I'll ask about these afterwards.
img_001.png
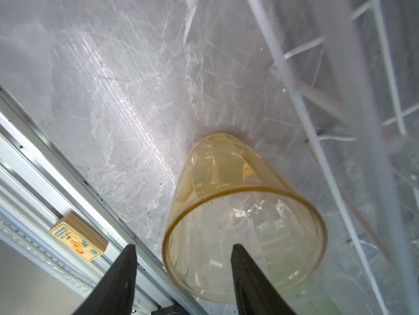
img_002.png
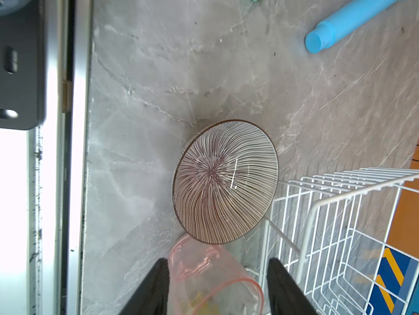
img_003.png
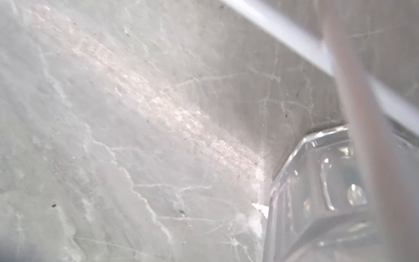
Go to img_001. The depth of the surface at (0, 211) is 17.4 centimetres.
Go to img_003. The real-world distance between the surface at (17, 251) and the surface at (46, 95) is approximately 8.2 centimetres.
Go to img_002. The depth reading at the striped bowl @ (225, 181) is 23.4 centimetres.
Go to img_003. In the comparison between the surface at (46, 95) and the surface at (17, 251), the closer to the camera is the surface at (46, 95).
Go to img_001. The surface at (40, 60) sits 11.9 centimetres from the camera.
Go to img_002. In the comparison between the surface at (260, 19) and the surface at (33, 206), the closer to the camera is the surface at (33, 206).
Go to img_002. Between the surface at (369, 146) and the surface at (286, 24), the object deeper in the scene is the surface at (369, 146).
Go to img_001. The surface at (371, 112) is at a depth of 16.8 centimetres.
